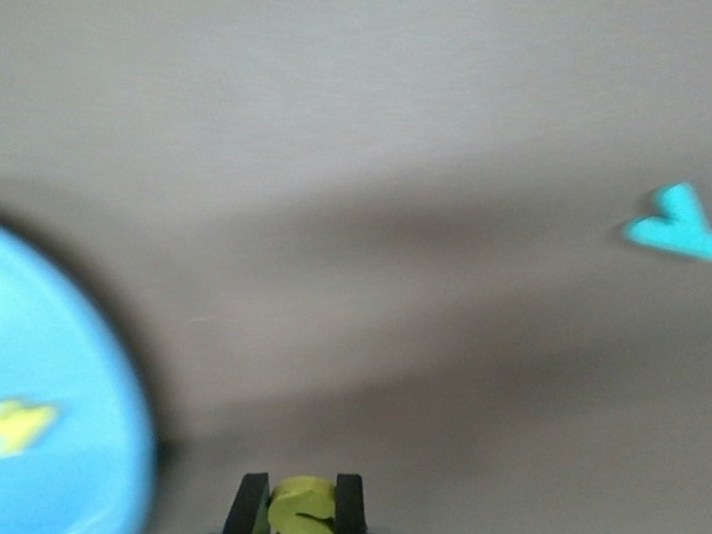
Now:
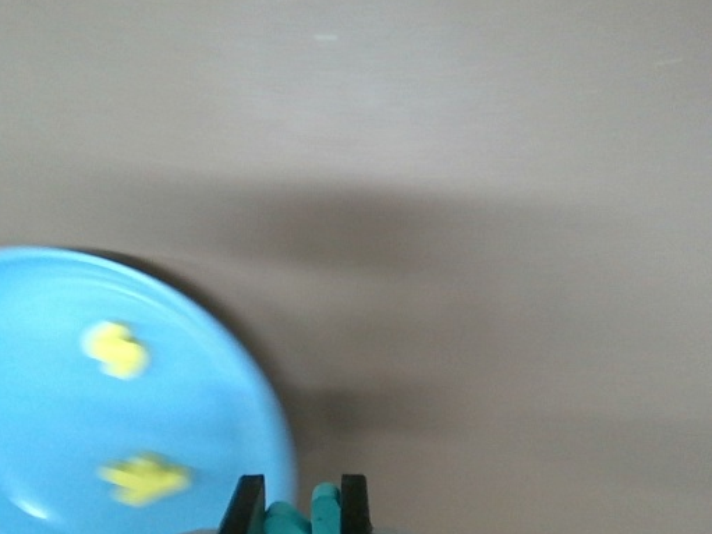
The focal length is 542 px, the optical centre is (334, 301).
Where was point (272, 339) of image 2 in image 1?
[80, 227]
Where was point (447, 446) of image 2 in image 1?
[320, 280]
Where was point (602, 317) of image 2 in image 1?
[425, 44]
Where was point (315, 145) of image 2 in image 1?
out of view
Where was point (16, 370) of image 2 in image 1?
out of view
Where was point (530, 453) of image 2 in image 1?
[419, 253]
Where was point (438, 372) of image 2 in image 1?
[267, 194]
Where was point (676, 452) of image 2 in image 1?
[601, 183]
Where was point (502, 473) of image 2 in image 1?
[398, 289]
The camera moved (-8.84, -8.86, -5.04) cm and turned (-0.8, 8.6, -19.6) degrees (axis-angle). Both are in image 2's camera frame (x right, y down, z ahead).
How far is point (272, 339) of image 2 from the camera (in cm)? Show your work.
In image 1: (80, 227)
Lens distortion: small
With the camera's turn undone = (80, 227) rotated by (0.8, -8.6, 19.6) degrees = (19, 110)
Disparity in x = 19 - 272 = -253 px
Pixels from centre = 19 - 334 = -315 px
Depth = (focal length · move right - pixels from centre · move ahead) / disparity = (542 · (-8.84) - (-315) · (-5.04)) / (-253) = (-4791.28 - 1587.6) / (-253) = -6378.88 / (-253) = 25.2 cm
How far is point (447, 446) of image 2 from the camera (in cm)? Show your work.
In image 1: (320, 280)
Lens distortion: small
With the camera's turn undone = (320, 280) rotated by (0.8, -8.6, 19.6) degrees = (249, 255)
Disparity in x = 249 - 447 = -198 px
Pixels from centre = 249 - 334 = -85 px
Depth = (focal length · move right - pixels from centre · move ahead) / disparity = (542 · (-8.84) - (-85) · (-5.04)) / (-198) = (-4791.28 - 428.4) / (-198) = -5219.68 / (-198) = 26.4 cm
